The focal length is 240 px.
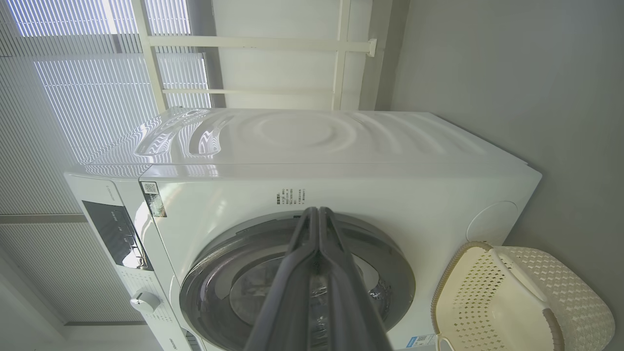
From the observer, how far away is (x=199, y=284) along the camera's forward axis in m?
0.416

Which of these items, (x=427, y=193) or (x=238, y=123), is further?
(x=238, y=123)

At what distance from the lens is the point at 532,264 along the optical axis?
356mm

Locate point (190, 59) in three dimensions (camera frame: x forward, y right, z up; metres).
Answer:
(1.020, -0.517, 0.513)

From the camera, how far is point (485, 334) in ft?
1.627

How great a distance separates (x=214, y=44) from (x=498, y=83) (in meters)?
0.993

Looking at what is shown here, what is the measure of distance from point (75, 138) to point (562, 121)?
1.824 m

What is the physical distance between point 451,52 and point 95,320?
2.908 metres

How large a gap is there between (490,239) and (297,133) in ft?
1.440

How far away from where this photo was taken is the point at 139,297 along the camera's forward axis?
0.472m

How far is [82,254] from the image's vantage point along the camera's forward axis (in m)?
1.530

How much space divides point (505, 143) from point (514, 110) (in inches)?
2.63

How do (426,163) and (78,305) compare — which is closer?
(426,163)

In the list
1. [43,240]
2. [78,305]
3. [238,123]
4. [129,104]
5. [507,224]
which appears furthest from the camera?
[78,305]

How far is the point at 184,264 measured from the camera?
42.8cm

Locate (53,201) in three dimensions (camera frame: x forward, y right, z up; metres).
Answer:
(1.345, -1.510, -0.142)

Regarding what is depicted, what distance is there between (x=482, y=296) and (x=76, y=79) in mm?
1713

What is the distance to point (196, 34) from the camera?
0.975m

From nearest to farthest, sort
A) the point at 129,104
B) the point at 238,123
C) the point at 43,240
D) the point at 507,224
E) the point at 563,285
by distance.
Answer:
the point at 563,285, the point at 507,224, the point at 238,123, the point at 129,104, the point at 43,240

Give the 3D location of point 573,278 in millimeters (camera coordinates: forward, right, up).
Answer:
(341, 404, -156)

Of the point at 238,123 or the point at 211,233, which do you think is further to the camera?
the point at 238,123

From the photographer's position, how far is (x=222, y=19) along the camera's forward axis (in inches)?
37.06

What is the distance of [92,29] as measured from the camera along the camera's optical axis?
0.969 metres
